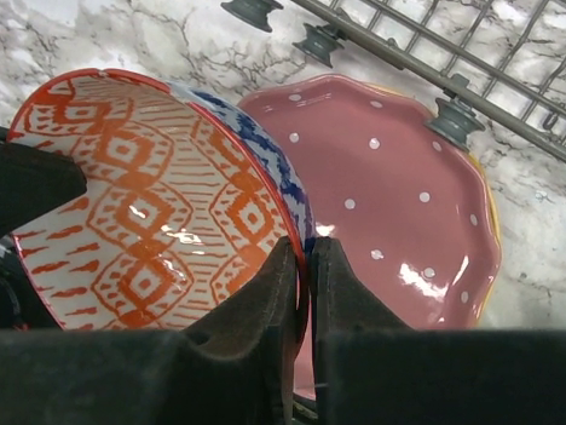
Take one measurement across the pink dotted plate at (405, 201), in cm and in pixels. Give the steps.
Physical size: about 16.3 cm
Edge pixels: (296, 84), (486, 297)
Size in pixels = sqrt((486 - 296)^2 + (297 - 84)^2) = 285 px
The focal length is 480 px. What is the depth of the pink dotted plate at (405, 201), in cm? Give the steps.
Distance from the camera = focal length * physical size / size in pixels = 480 * 16.3 / 285 = 27.5 cm
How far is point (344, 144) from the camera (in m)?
0.284
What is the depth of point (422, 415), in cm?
3.0
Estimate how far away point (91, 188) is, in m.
0.181
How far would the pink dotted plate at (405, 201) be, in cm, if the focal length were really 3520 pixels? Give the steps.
Distance from the camera = focal length * physical size / size in pixels = 3520 * 16.3 / 285 = 201.3 cm
